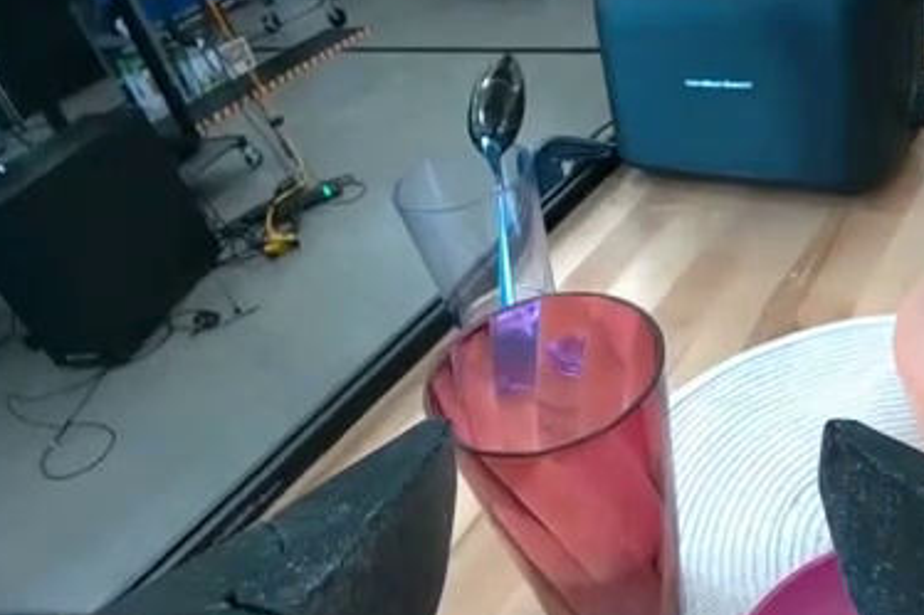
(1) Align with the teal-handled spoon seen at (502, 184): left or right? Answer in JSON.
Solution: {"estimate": "left"}
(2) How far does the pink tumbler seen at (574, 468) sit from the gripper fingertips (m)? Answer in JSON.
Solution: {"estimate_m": 0.160}
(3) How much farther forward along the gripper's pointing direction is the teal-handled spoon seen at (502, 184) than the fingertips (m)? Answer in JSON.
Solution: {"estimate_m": 0.370}
